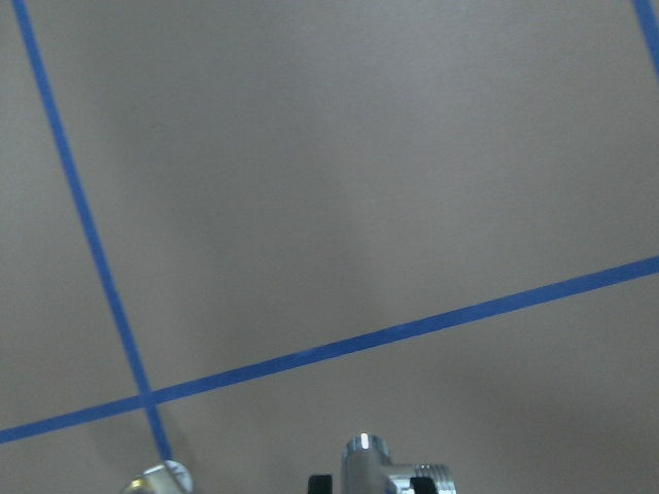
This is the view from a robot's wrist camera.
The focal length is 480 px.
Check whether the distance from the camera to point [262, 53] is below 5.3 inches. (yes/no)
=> no
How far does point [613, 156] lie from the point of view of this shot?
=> It's roughly 11.5 inches from the lens.
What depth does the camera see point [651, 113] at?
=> Its depth is about 11.3 inches.
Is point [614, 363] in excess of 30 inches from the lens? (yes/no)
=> no
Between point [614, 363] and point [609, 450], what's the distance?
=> About 2.2 inches.
